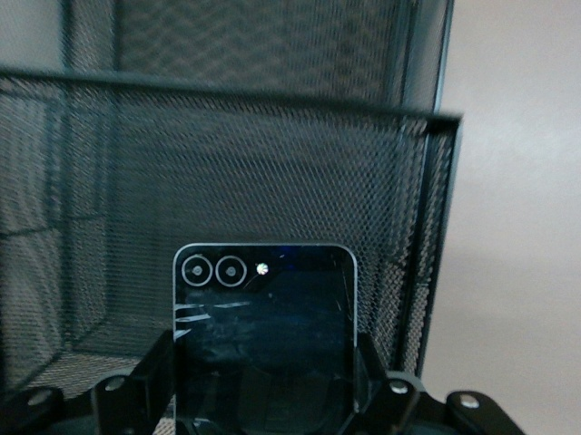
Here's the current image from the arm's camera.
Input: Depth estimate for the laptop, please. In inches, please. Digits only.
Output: laptop not found
